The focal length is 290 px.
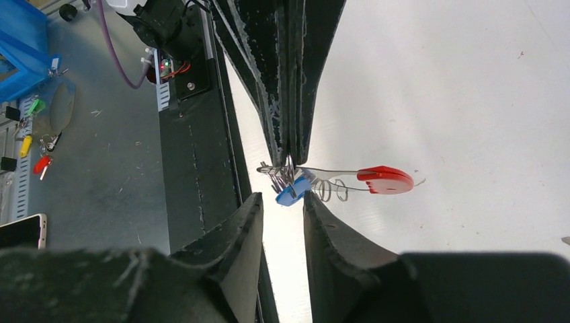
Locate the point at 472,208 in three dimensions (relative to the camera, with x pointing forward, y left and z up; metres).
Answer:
(0.355, -0.230, -0.054)

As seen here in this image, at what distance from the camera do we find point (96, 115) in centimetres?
59.5

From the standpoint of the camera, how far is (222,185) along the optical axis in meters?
0.467

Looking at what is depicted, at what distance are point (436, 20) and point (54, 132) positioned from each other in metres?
0.762

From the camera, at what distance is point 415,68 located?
0.417 m

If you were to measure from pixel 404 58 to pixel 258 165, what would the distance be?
0.888 feet

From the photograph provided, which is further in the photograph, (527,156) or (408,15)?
(408,15)

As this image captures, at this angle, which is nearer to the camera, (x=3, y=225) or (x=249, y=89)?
(x=249, y=89)

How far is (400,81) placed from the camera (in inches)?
16.52

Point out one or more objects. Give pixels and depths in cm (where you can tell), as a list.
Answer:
- phone (18, 230): 57.3 cm
- blue-headed key (293, 192): 15.8 cm
- red band (385, 179)
- silvery rings (328, 190)
- blue bin (19, 40): 62.6 cm

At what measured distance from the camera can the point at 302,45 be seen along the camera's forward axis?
0.102 metres

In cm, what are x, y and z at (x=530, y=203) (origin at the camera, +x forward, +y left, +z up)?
(33.8, -28.8, -4.6)

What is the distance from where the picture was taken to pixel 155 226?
488mm

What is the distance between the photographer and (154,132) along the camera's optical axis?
537 millimetres

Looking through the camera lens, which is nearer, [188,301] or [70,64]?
[188,301]

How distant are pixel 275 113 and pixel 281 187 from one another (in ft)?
0.176

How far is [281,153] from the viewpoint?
0.131 meters

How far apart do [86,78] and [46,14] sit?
0.272 metres
